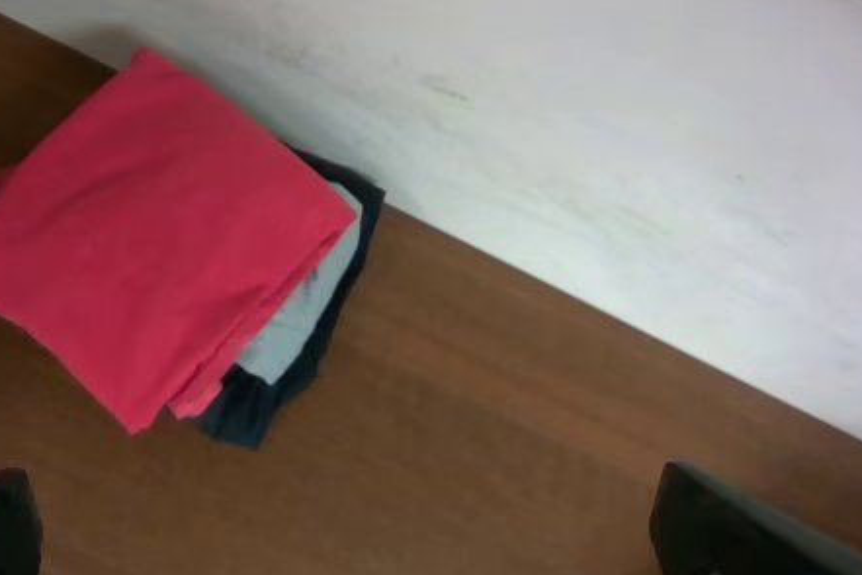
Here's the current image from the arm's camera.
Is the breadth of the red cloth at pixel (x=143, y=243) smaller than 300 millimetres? yes
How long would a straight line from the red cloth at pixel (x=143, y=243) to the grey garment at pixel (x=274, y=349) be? 120 millimetres
